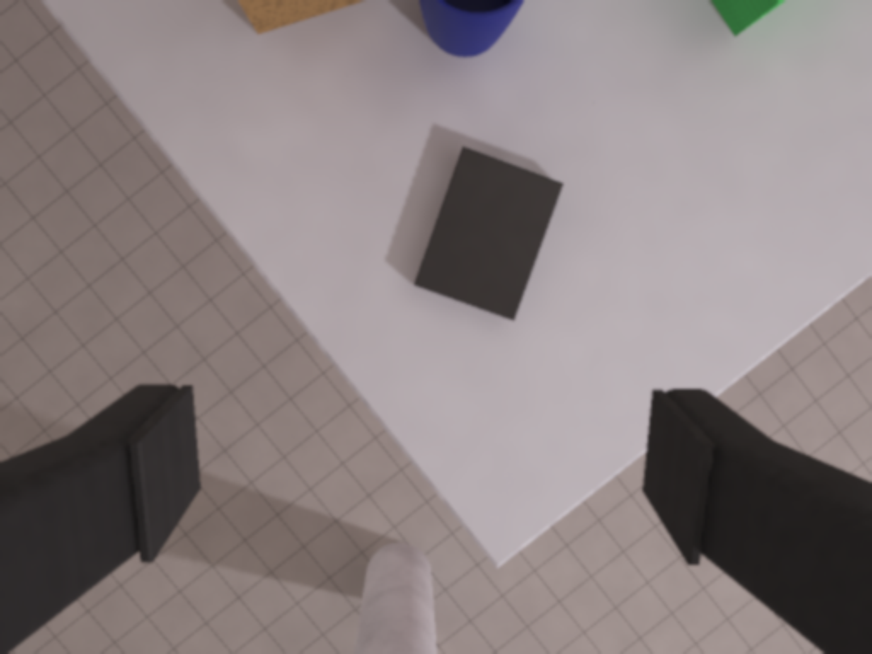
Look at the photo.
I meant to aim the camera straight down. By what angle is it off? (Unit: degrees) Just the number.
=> 4
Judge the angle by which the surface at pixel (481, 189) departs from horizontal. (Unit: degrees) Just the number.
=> 0
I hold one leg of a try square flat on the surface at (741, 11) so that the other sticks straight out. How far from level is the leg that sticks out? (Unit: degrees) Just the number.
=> 0
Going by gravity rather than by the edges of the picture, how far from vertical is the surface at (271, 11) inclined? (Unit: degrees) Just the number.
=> 0
